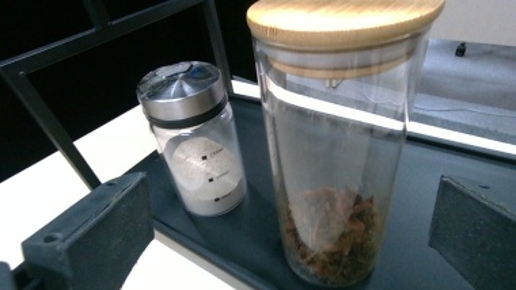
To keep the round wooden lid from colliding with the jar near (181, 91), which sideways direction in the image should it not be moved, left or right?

left

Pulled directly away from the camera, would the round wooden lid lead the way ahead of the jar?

no

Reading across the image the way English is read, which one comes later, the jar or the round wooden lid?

the round wooden lid

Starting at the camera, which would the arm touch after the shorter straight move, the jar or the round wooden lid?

the round wooden lid

